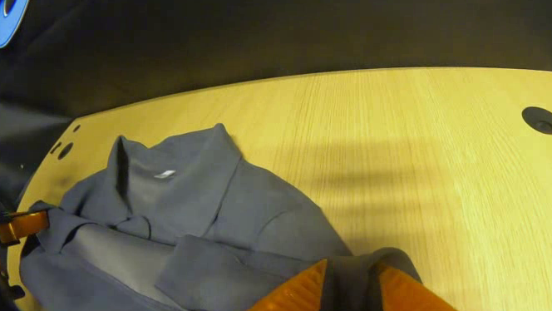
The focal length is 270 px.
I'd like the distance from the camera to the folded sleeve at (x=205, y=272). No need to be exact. 18cm
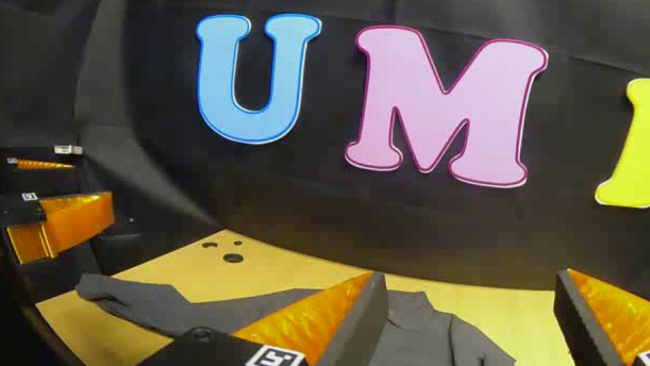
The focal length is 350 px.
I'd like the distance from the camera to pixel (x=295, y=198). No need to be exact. 79cm
